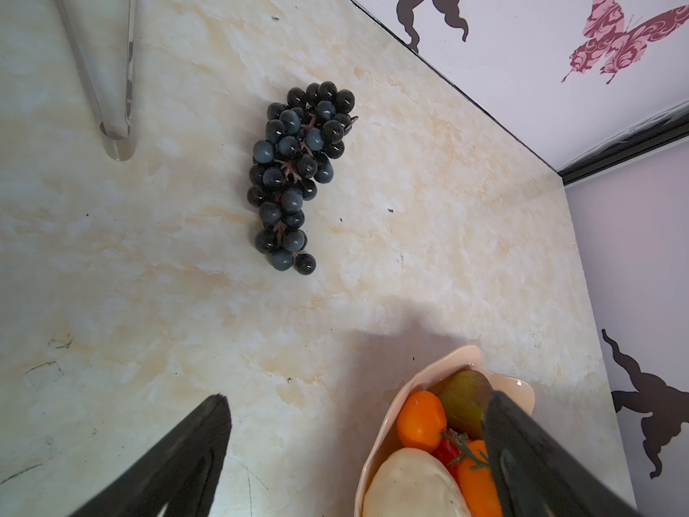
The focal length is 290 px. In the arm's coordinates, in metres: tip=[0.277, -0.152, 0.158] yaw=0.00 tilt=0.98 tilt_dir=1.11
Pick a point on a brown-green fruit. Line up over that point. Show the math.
Brown-green fruit: pixel (465, 393)
Going straight down, the gripper lands at: (239, 390)
Error right in the image ≈ 0.170 m
Error up in the image ≈ -0.007 m
Image right, in the arm's axes = (cos(yaw), sin(yaw)) = (cos(0.00), sin(0.00)) = (1.000, 0.000)
Image up, in the arm's axes = (-sin(yaw), cos(yaw)) = (0.000, 1.000)
Move = error right · image right + error up · image up = 0.170 · (1.000, 0.000) + (-0.007) · (0.000, 1.000) = (0.170, -0.007) m
Goal = tip + move = (0.277, -0.152) + (0.170, -0.007) = (0.447, -0.159) m
Distance to move = √(0.170² + (-0.007)²) = 0.170 m
Lined up before the move (within 0.02 m)? 0.170 ≥ 0.02, so no
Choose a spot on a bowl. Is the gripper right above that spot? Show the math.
Bowl: pixel (465, 358)
Going straight down, the gripper lands at: (239, 390)
Error right in the image ≈ 0.181 m
Error up in the image ≈ 0.020 m
Image right, in the arm's axes = (cos(yaw), sin(yaw)) = (cos(0.00), sin(0.00)) = (1.000, 0.000)
Image up, in the arm's axes = (-sin(yaw), cos(yaw)) = (0.000, 1.000)
Move = error right · image right + error up · image up = 0.181 · (1.000, 0.000) + 0.020 · (0.000, 1.000) = (0.181, 0.020) m
Goal = tip + move = (0.277, -0.152) + (0.181, 0.020) = (0.458, -0.132) m
Distance to move = √(0.181² + 0.020²) = 0.182 m
Lined up (within 0.02 m)? 0.182 ≥ 0.02, so no
